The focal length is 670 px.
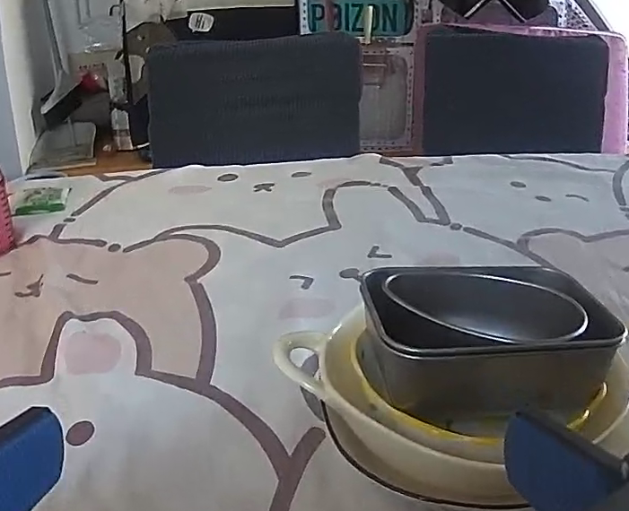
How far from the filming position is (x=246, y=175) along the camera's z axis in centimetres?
80.5

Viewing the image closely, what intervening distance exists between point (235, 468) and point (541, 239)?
408mm

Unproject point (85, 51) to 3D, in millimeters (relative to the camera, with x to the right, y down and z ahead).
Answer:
(-921, -831, 2522)

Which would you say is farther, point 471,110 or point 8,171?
point 8,171

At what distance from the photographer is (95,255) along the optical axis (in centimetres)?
62.4

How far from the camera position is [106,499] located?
0.35 meters

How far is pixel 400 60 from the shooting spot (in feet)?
7.34

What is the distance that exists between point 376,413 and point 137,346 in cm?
22.5

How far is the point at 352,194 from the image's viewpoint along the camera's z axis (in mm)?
745

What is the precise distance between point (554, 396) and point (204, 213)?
463 mm

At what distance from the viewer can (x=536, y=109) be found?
127.6 centimetres

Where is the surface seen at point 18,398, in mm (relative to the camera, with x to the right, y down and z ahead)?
(-206, 100, 430)

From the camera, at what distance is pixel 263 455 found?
15.38 inches

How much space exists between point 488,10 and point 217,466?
2.09 metres

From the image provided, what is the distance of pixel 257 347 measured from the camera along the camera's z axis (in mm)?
492

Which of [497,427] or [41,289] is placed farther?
[41,289]

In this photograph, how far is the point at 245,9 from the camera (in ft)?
7.14

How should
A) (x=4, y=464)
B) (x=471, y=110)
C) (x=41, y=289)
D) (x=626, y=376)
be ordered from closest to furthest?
(x=4, y=464), (x=626, y=376), (x=41, y=289), (x=471, y=110)

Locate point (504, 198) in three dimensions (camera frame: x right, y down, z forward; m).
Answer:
(0.216, -0.065, 0.741)

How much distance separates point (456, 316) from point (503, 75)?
3.231 feet

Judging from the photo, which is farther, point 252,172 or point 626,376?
point 252,172

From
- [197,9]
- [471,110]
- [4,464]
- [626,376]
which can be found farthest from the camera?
[197,9]

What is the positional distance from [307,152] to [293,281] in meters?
0.69
